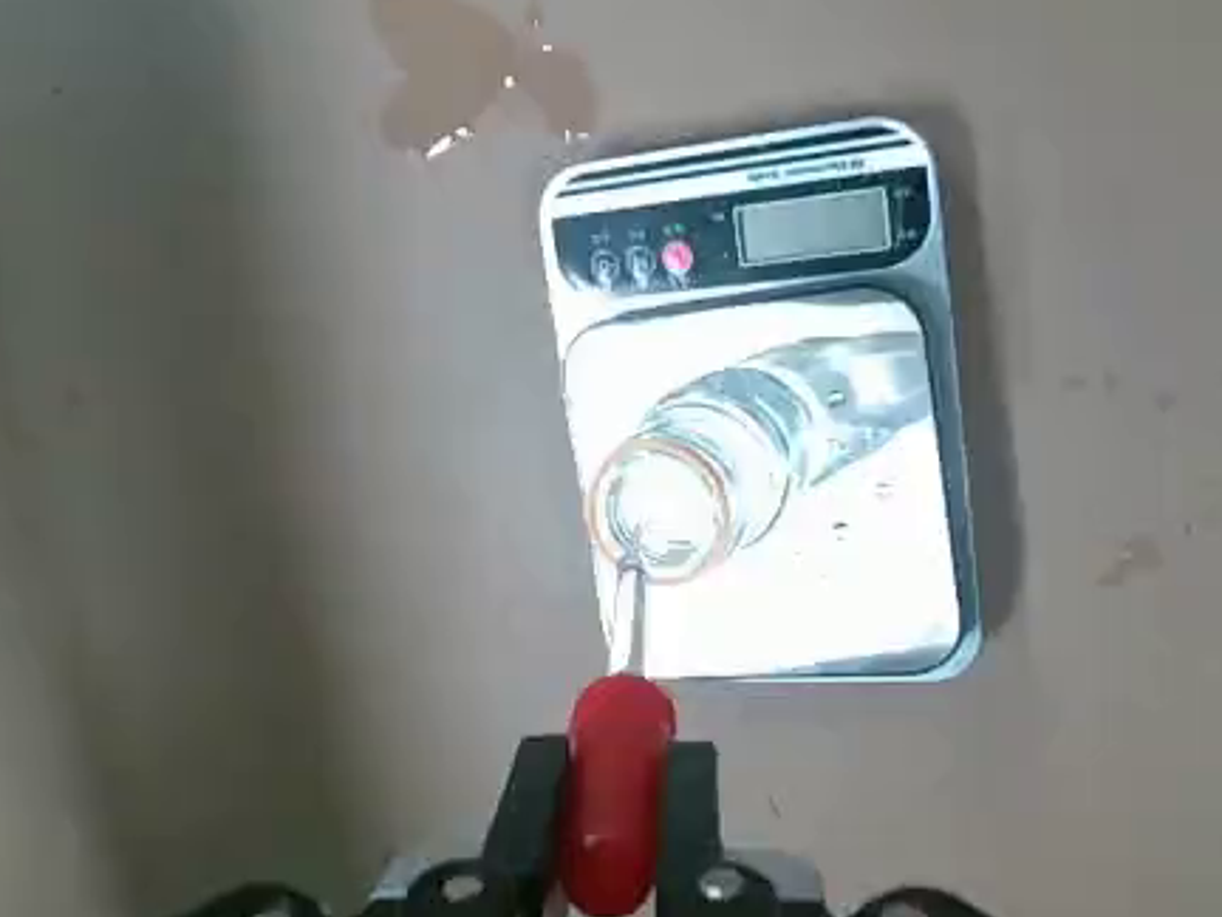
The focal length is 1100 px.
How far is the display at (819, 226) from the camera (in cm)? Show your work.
True size ≈ 5.3 cm
Edges: (739, 236), (888, 219)
Size in pixels = √((888 - 739)² + (236 - 219)²) = 150 px
Depth = focal length × true size / size in pixels = 1100 × 5.3 / 150 = 38.9 cm
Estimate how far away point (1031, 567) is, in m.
0.408
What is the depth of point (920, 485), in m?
0.381
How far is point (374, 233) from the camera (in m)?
0.463
